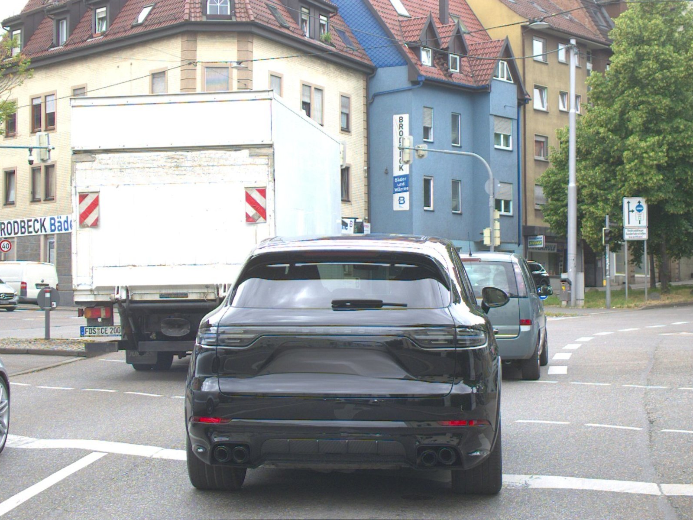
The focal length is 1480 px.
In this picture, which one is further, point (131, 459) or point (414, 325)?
point (131, 459)

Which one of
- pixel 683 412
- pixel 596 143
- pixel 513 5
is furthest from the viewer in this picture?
pixel 513 5

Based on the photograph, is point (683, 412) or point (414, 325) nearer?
point (414, 325)

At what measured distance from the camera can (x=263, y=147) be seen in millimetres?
17629

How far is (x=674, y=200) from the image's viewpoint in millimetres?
55806

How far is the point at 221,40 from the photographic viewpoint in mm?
60261

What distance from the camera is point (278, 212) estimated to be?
1756 cm

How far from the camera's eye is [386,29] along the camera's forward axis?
70796 mm

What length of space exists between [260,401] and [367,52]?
61.8 m

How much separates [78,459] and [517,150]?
2547 inches

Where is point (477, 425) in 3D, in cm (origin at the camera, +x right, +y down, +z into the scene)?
(73, 93, 838)

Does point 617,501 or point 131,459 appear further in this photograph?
point 131,459

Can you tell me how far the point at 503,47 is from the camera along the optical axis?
244ft

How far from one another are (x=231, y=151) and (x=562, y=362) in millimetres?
6774

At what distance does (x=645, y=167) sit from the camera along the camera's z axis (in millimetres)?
55431

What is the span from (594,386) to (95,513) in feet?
33.0

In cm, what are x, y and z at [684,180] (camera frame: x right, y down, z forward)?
(1270, -296, 5610)

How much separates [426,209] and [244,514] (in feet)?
201

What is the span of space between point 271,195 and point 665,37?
42.1m

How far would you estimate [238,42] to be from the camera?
198 feet

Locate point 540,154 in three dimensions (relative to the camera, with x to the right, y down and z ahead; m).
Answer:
(10.18, -5.47, 78.05)

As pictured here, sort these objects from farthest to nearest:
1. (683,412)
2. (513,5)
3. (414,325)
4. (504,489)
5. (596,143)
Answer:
(513,5) > (596,143) > (683,412) > (504,489) > (414,325)

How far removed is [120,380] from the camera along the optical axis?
1835cm
